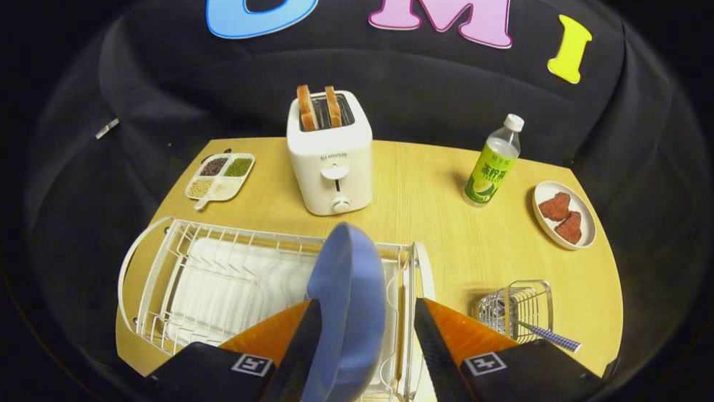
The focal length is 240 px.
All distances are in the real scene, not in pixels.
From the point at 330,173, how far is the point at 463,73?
45.4cm

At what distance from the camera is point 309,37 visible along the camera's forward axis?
0.40m

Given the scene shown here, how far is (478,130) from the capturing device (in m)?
0.59

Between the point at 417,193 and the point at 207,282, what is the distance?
1.400 ft

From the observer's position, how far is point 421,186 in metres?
0.46

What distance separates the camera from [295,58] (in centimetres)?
44.5

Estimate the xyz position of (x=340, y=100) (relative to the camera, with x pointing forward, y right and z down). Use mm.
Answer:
(408, -33, -216)

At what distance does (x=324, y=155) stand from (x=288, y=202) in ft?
0.58

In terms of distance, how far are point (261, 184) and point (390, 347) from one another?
0.42 metres

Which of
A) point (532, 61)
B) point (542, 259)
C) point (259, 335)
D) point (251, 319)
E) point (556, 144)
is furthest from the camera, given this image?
point (556, 144)

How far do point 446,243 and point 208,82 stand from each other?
72.8 cm

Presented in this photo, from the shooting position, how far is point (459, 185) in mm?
461

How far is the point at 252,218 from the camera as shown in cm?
41.1

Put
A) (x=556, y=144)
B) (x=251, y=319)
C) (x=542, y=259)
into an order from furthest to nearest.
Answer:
(x=556, y=144), (x=542, y=259), (x=251, y=319)

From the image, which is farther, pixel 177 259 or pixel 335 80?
pixel 335 80

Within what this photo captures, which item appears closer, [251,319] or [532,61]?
[251,319]

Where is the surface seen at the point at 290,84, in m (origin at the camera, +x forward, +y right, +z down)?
(0.504, -0.167, -0.331)

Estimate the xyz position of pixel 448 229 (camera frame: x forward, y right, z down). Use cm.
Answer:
(39.0, 15.9, 5.7)

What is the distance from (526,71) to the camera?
1.352 ft

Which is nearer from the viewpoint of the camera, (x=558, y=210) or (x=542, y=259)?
(x=542, y=259)

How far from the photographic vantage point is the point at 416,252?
0.850 feet

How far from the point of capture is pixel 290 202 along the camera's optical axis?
1.430ft

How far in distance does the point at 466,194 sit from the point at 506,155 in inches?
5.21
